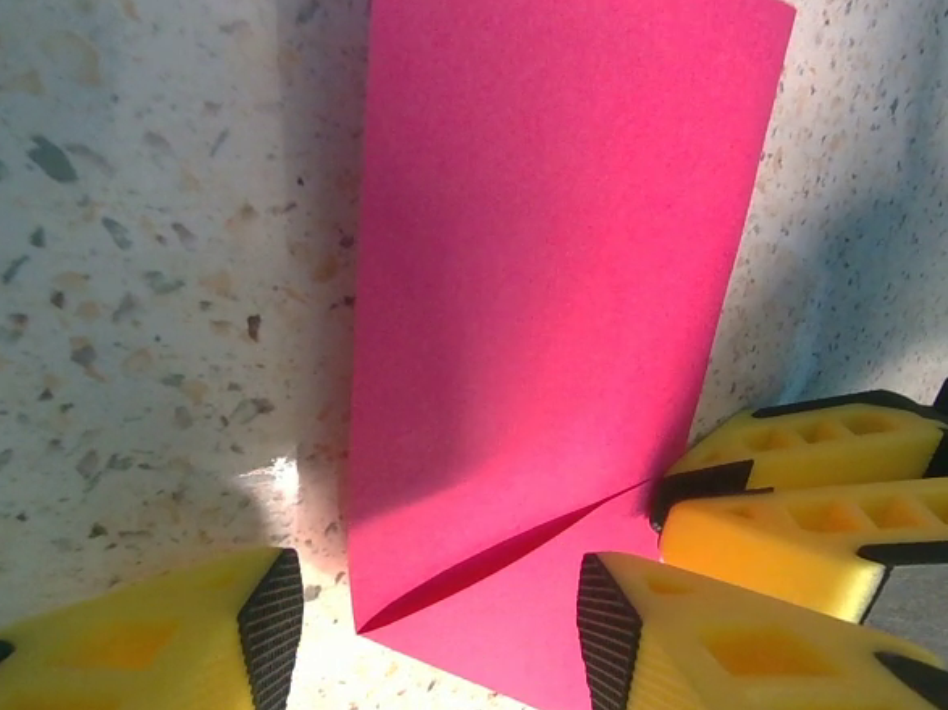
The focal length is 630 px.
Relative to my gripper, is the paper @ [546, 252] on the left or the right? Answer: Right
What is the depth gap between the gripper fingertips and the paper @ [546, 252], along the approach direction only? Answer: 0.034m
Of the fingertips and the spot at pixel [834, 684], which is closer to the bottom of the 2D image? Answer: The spot at pixel [834, 684]
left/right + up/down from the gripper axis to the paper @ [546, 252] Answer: Right: 0.017m and up: 0.039m
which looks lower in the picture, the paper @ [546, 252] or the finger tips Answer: The finger tips
